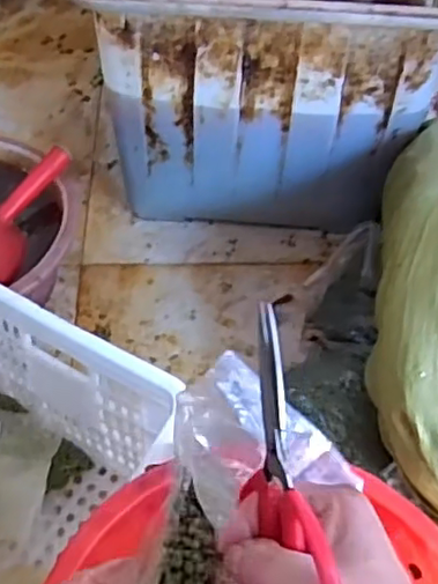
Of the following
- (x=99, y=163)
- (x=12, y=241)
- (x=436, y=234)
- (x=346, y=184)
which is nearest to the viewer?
(x=436, y=234)

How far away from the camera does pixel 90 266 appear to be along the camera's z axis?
117.0 cm

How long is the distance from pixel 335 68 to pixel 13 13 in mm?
1019

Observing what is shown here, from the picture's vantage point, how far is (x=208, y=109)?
3.269 ft

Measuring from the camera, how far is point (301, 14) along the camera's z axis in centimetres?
86.1

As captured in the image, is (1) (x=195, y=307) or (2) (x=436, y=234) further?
(1) (x=195, y=307)

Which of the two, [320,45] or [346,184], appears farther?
[346,184]

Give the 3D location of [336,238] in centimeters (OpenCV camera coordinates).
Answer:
(19.7, -9.0, 120.9)

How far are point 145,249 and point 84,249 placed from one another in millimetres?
99

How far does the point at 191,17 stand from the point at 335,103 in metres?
0.228

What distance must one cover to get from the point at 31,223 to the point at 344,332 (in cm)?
48.9

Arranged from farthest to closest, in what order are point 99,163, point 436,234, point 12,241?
point 99,163
point 12,241
point 436,234

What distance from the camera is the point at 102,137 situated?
1.365 m

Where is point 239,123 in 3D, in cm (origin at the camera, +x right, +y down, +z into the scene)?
(3.0, -24.1, 101.1)

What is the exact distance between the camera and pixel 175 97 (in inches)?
39.15

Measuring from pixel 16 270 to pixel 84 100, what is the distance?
562 millimetres

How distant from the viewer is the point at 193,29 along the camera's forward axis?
91.7 cm

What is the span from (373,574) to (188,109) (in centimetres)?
78.3

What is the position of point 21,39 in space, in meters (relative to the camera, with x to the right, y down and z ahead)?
(-0.441, -0.562, 1.552)

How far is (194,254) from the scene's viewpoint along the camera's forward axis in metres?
1.178

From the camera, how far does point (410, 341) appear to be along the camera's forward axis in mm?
820

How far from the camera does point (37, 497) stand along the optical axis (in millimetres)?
851

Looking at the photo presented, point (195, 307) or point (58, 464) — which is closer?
point (58, 464)
